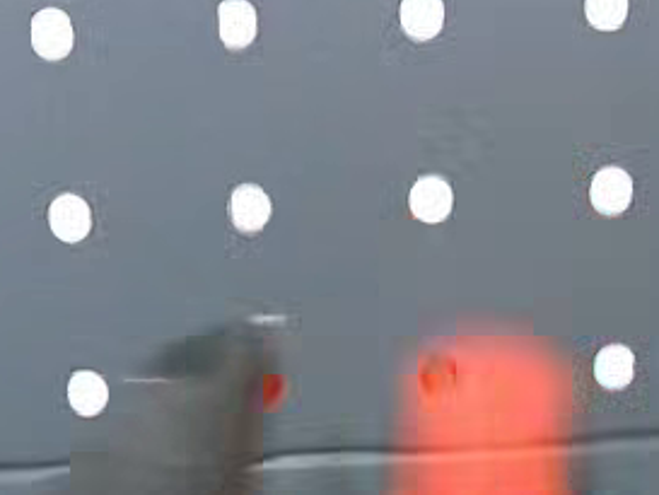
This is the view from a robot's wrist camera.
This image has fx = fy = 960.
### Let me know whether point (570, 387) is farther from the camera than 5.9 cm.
yes

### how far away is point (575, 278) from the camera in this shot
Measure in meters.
0.143 m

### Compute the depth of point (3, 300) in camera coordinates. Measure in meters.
0.150 m

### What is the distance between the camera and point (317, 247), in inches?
5.7 in

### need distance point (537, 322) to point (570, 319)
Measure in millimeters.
5 mm

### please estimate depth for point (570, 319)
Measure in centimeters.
14.3 cm

